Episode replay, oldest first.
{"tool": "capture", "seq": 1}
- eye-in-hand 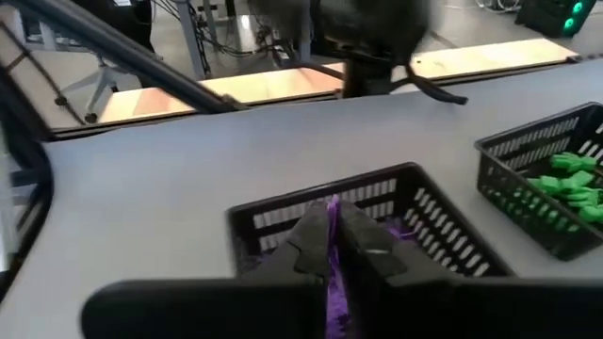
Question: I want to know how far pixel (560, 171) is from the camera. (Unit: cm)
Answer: 29.8 centimeters

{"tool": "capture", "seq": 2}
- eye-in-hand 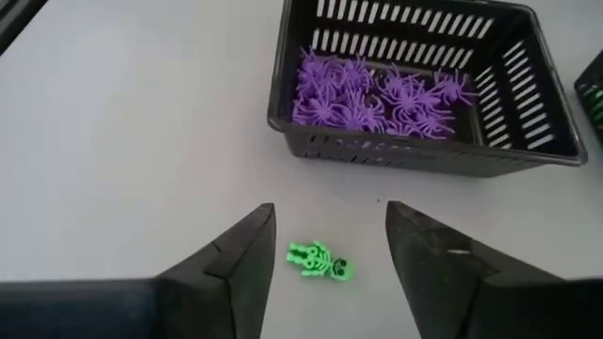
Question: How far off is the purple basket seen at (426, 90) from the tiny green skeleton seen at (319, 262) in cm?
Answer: 14.4 centimeters

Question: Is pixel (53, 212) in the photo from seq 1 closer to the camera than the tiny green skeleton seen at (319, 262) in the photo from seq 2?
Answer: No

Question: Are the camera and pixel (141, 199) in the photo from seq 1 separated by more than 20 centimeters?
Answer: Yes

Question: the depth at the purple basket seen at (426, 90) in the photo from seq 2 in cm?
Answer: 21.9 centimeters

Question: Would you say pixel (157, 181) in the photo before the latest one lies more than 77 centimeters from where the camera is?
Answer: No

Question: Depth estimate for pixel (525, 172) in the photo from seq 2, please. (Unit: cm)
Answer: 20.7 centimeters

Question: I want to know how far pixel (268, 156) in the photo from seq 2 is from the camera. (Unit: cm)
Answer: 19.5 centimeters

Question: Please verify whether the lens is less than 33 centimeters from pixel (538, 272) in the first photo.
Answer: Yes

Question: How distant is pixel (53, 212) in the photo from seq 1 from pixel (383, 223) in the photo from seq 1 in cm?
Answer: 31.2 centimeters

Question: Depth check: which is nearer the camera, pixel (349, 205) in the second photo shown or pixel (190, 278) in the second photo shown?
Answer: Pixel (190, 278) in the second photo shown

